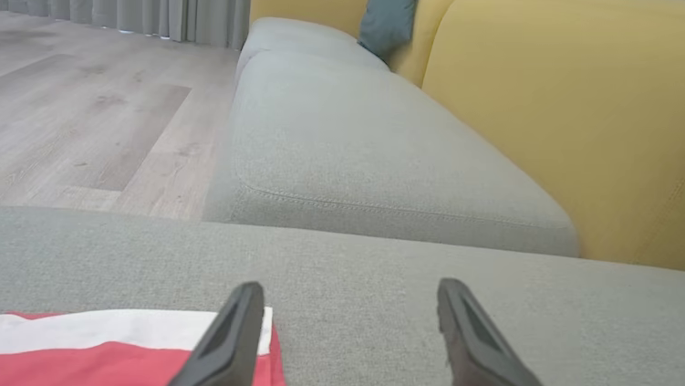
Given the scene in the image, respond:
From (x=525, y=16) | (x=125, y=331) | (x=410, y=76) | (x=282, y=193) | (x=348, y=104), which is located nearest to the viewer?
(x=125, y=331)

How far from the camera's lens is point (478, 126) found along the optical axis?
3.772 feet

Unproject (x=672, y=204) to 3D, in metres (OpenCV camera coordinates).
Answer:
(0.463, 0.015, 0.613)

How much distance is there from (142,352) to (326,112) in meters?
0.656

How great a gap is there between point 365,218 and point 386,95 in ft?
1.929

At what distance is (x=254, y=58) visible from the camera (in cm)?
144.1

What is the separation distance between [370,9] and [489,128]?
1108mm

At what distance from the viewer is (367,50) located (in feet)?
6.553

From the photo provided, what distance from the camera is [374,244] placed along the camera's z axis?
42.9 cm

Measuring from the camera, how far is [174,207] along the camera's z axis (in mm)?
1166

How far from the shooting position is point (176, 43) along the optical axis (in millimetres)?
3319

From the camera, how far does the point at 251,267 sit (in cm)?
34.0

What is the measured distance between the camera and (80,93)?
1881 mm

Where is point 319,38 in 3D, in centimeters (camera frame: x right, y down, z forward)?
(-9.3, -63.6, 196.4)

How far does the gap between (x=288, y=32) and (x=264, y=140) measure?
1.413 m

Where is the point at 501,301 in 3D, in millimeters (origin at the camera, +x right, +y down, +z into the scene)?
(128, 87, 349)

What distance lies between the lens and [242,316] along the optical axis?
8.9cm

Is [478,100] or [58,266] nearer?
[58,266]

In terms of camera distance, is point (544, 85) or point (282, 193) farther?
point (544, 85)

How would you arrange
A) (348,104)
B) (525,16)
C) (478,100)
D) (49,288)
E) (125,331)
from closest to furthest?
1. (125,331)
2. (49,288)
3. (348,104)
4. (525,16)
5. (478,100)

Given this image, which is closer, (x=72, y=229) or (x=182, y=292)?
(x=182, y=292)

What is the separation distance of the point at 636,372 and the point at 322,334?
0.220 metres

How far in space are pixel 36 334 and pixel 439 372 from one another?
22.4 cm
